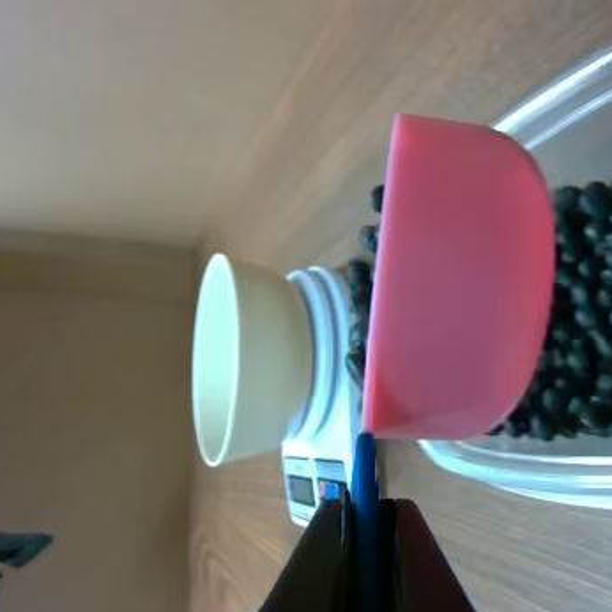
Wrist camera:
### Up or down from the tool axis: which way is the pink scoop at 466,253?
up

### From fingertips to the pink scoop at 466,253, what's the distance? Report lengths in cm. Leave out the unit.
5.1

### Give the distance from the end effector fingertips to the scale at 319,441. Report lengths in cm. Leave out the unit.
37.2

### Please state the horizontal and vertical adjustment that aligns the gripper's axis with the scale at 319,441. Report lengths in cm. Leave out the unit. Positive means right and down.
-4.3, 21.0

